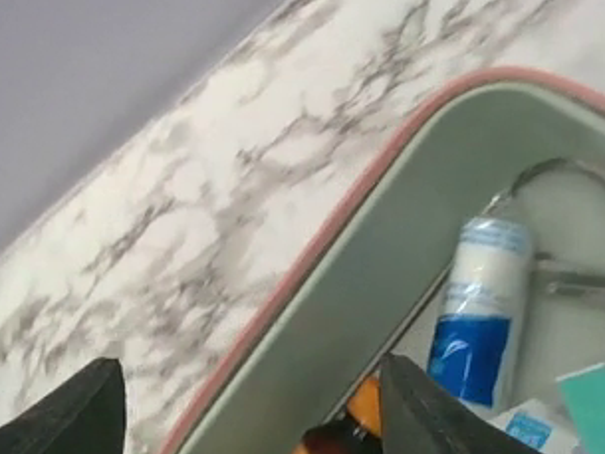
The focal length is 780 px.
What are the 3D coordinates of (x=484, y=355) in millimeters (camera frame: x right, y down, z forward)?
(72, 51, 307)

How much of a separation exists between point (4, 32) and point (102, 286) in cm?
18.1

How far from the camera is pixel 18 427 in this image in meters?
0.10

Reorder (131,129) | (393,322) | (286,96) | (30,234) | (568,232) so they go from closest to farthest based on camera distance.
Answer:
(568,232)
(393,322)
(286,96)
(131,129)
(30,234)

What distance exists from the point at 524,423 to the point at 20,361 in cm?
42.5

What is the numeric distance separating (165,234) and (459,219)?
24.2 cm

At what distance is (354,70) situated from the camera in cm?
45.8

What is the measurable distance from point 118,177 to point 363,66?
222 mm

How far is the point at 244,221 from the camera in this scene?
475 millimetres

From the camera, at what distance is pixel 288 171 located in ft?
1.52

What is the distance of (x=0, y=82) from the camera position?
1.717 feet

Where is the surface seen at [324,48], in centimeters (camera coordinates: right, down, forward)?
(1.3, -10.8, 48.0)

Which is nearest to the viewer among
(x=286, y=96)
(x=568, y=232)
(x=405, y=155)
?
(x=405, y=155)

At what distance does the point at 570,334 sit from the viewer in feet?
1.02

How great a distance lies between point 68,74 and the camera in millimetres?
534

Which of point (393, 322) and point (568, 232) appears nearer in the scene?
point (568, 232)

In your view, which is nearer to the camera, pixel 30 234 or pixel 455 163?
pixel 455 163

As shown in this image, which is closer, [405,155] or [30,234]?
[405,155]

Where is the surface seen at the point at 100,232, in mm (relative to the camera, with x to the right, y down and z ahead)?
(-150, 5, 574)

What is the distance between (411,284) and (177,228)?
213mm

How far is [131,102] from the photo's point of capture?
0.57 meters

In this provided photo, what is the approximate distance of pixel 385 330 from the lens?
0.36 m

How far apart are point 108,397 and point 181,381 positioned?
34.4cm
